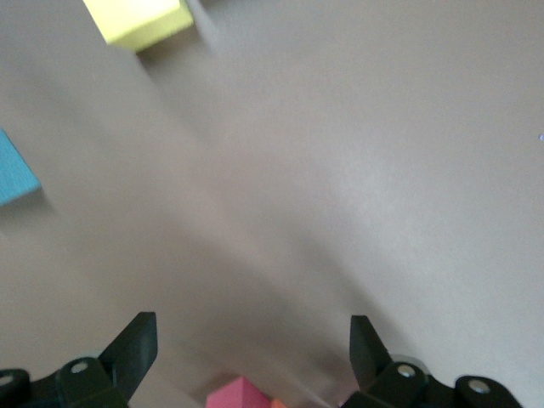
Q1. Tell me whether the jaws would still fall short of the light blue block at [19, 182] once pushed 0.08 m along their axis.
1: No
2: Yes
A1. 2

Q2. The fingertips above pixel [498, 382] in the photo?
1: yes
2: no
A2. 1

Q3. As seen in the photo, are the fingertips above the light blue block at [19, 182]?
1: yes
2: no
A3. 2

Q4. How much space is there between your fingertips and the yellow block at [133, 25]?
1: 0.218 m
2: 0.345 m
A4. 1

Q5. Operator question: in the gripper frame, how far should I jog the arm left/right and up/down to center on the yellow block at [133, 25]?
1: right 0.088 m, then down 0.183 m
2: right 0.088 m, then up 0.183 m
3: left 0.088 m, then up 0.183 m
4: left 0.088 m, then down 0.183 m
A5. 3

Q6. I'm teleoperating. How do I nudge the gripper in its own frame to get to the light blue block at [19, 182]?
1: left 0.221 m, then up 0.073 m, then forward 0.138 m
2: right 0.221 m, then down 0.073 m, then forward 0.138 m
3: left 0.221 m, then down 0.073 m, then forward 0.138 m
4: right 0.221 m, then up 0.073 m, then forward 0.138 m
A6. 1

